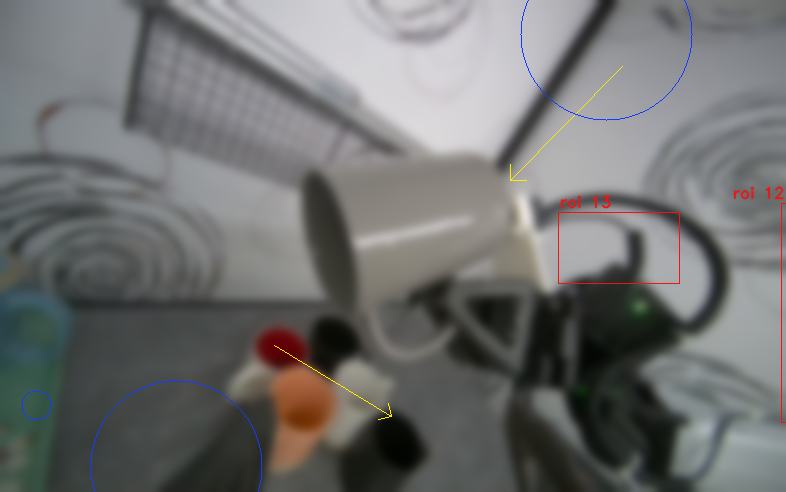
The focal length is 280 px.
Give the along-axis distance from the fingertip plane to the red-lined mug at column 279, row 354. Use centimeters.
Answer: 27.3cm
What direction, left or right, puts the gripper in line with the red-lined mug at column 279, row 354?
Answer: left
